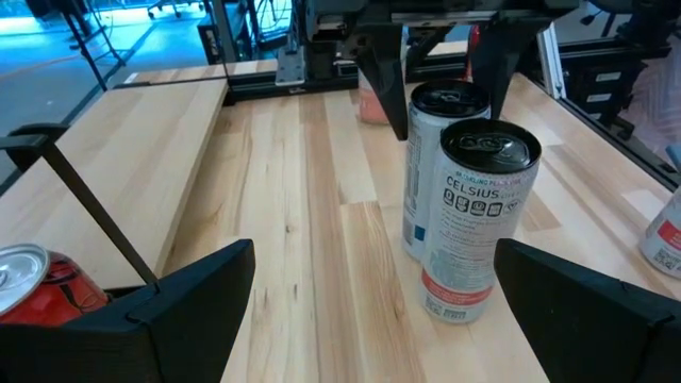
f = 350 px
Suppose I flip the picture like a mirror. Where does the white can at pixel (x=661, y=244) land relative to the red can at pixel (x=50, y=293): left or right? Left.
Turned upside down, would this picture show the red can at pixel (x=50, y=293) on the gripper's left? No.
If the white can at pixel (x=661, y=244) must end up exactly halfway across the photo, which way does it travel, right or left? Left.
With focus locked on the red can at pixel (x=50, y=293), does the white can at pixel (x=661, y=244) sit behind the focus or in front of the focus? Behind the focus.
